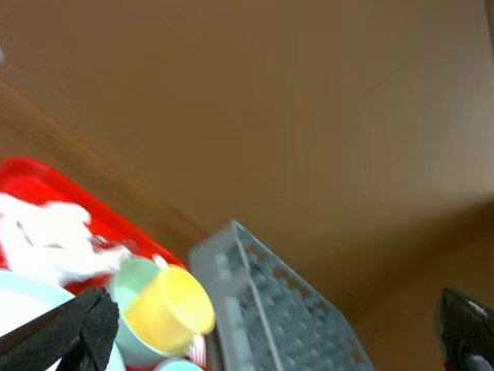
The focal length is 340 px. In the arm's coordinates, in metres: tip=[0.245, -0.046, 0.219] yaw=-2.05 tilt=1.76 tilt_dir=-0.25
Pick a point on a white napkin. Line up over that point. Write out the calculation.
White napkin: pixel (43, 236)
Where the gripper would land: below the image
Offset right in the image ≈ -0.103 m
Offset up in the image ≈ 0.228 m
Image right, in the arm's axes = (cos(yaw), sin(yaw)) = (cos(-2.05), sin(-2.05)) = (-0.461, -0.887)
Image up, in the arm's axes = (-sin(yaw), cos(yaw)) = (0.887, -0.461)
Move = offset right · image right + offset up · image up = -0.103 · (-0.461, -0.887) + 0.228 · (0.887, -0.461) = (0.250, -0.014) m
Goal = tip + move = (0.245, -0.046) + (0.250, -0.014) = (0.495, -0.060) m
Distance to move = √(0.250² + (-0.014)²) = 0.250 m
Lined up before the move (within 0.02 m)? 0.250 ≥ 0.02, so no
